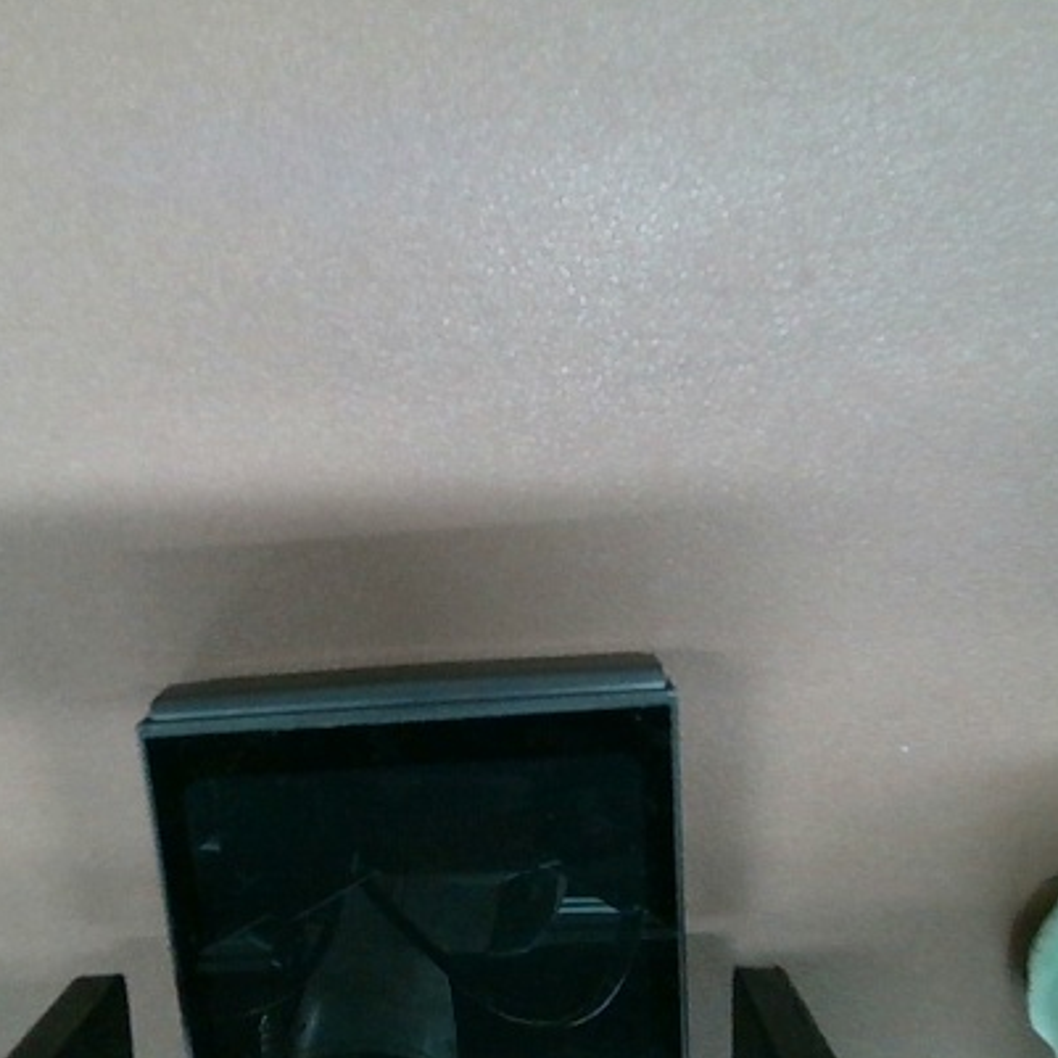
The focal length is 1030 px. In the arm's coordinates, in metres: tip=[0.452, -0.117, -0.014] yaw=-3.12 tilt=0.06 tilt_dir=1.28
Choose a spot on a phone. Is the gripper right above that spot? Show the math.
Phone: pixel (418, 935)
Going straight down, the gripper lands at: (432, 990)
Error right in the picture: about -0.001 m
Error up in the picture: about 0.020 m
Picture right, in the arm's axes = (cos(yaw), sin(yaw)) = (cos(-3.12), sin(-3.12)) = (-1.000, -0.022)
Picture up, in the arm's axes = (-sin(yaw), cos(yaw)) = (0.022, -1.000)
Move = error right * picture right + error up * picture up = -0.001 * (-1.000, -0.022) + 0.020 * (0.022, -1.000) = (0.001, -0.020) m
Target = tip + move = (0.452, -0.117) + (0.001, -0.020) = (0.453, -0.137) m
Distance to move = sqrt(0.001^2 + (-0.020)^2) = 0.02002 m
Lined up (within 0.02 m)? 0.02002 >= 0.02, so no
